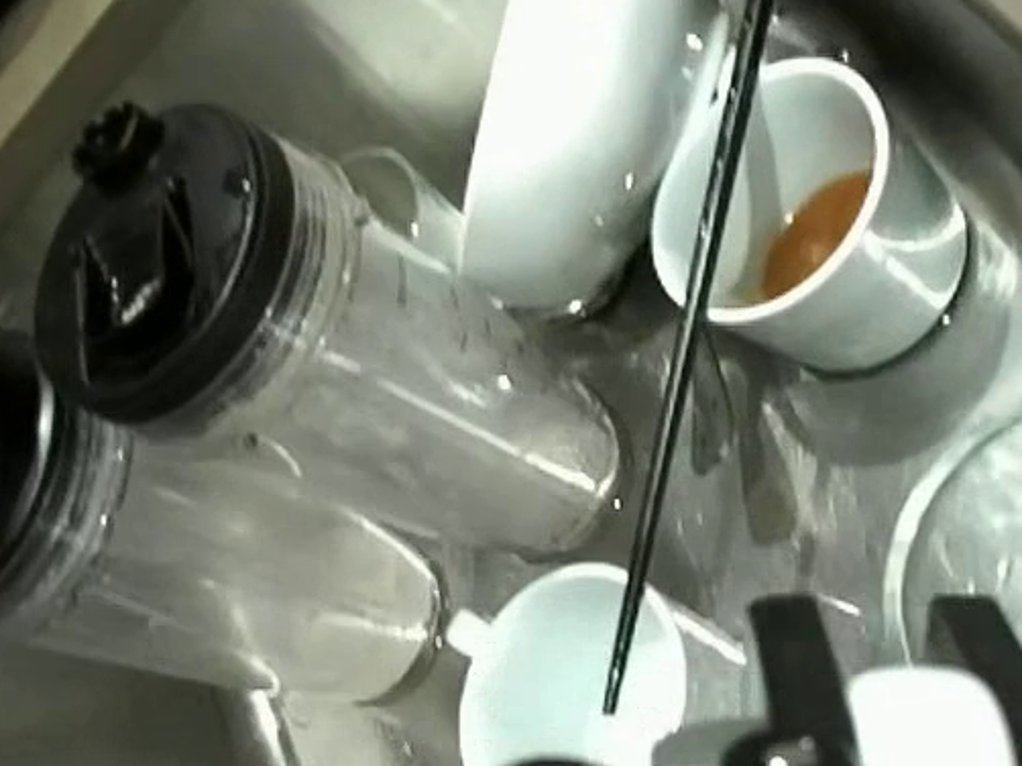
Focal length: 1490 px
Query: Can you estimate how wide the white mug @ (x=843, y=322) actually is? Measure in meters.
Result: Around 0.079 meters across.
